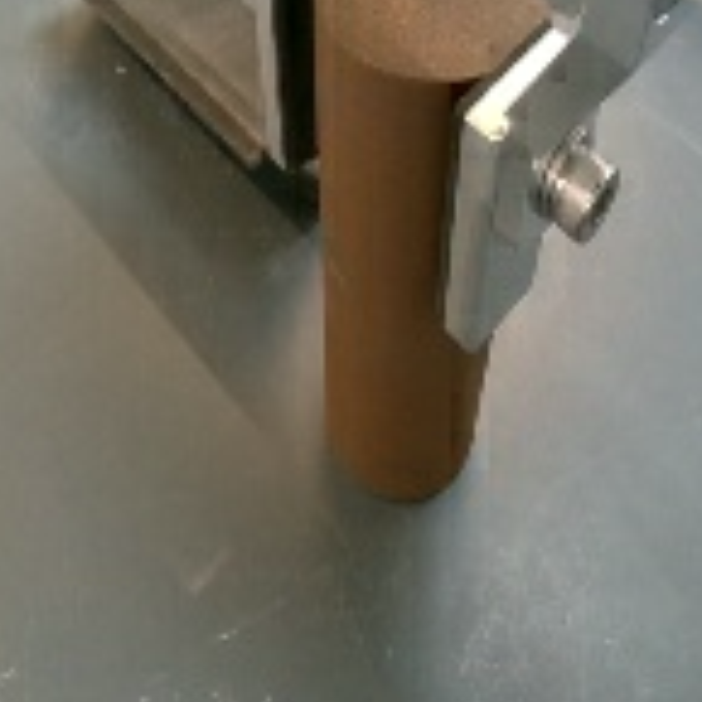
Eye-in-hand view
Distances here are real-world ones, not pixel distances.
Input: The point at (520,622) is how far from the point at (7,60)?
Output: 8.7 inches.
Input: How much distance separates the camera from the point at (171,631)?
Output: 7.0 inches.
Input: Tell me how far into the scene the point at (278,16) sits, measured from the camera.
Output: 5.2 inches.
